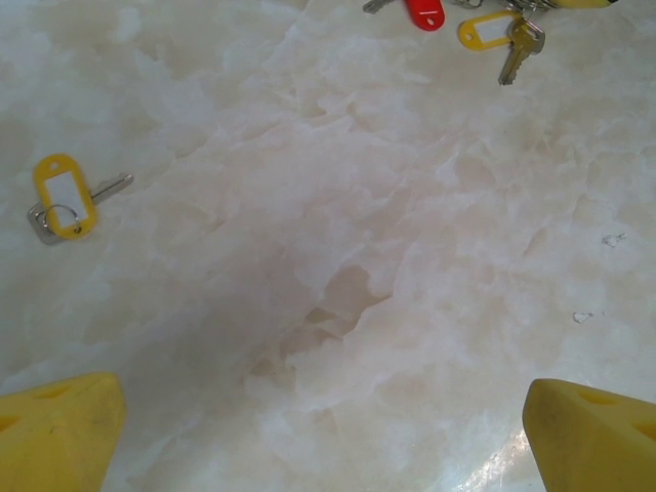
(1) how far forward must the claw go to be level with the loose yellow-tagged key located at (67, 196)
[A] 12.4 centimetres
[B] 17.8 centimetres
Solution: A
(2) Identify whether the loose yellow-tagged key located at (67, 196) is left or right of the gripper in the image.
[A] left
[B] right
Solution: A
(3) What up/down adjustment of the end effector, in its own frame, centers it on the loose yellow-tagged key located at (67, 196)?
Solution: up: 0.7 centimetres
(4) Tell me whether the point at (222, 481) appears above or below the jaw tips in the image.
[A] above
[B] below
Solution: B
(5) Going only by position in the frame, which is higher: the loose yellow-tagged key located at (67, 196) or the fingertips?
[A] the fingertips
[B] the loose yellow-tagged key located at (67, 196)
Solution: B
